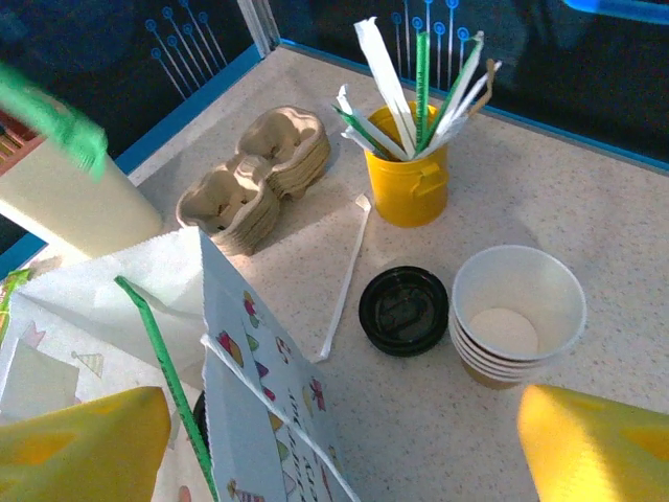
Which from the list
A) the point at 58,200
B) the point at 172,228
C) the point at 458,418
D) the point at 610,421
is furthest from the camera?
the point at 172,228

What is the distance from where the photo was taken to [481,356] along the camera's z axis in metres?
0.29

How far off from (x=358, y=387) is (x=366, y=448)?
58mm

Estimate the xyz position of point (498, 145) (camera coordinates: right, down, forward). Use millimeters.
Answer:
(216, -146, 543)

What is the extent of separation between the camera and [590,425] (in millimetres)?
70

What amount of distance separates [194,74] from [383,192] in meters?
0.52

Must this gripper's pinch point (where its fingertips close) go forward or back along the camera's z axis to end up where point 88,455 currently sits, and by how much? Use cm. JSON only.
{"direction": "back", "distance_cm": 2.7}

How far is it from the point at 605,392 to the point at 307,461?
0.29 meters

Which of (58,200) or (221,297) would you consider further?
(58,200)

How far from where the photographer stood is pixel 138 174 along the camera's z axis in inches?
26.79

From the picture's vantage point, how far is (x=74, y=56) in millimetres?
613

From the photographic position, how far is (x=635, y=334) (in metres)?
0.39

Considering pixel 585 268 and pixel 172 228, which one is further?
pixel 172 228

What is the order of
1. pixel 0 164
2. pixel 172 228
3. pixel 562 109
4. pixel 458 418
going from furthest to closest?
pixel 172 228
pixel 562 109
pixel 0 164
pixel 458 418

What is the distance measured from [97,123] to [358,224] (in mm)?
491

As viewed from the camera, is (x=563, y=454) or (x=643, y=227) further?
(x=643, y=227)

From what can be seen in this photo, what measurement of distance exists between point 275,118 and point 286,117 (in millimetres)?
16

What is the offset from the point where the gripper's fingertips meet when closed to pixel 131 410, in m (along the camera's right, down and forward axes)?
(-0.041, -0.004, -0.014)

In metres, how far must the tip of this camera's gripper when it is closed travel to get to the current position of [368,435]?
0.33

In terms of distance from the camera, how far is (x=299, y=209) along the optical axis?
1.836ft

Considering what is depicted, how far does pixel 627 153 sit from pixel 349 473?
0.49 metres

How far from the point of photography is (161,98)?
74.3 cm

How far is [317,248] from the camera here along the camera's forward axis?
520 mm

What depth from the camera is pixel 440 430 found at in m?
0.38

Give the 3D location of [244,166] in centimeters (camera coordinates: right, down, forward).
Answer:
(-11.4, -10.9, 50.5)

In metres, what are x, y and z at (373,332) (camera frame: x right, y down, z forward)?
(0.037, 0.076, 0.404)

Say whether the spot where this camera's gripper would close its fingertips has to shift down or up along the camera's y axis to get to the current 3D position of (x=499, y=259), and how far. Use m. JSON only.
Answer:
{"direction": "up", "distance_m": 0.031}
